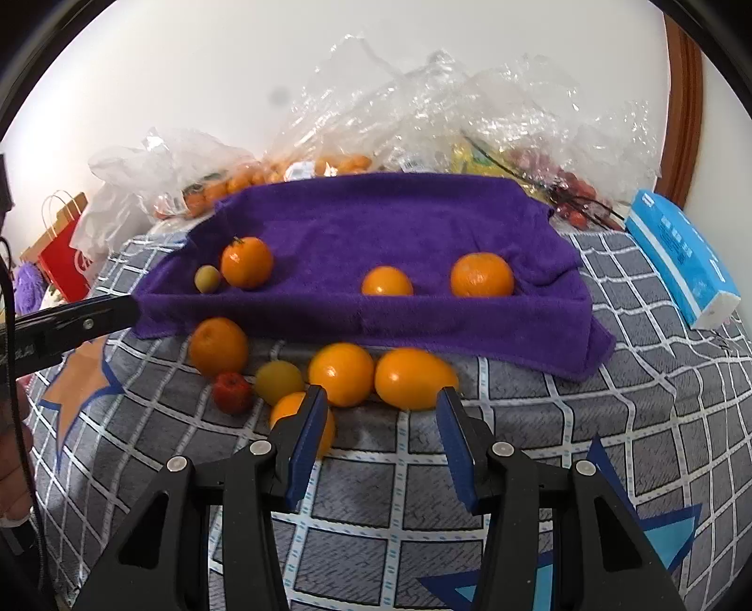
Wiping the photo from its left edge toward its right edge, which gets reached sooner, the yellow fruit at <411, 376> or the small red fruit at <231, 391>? the small red fruit
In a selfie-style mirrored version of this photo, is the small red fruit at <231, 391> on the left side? no
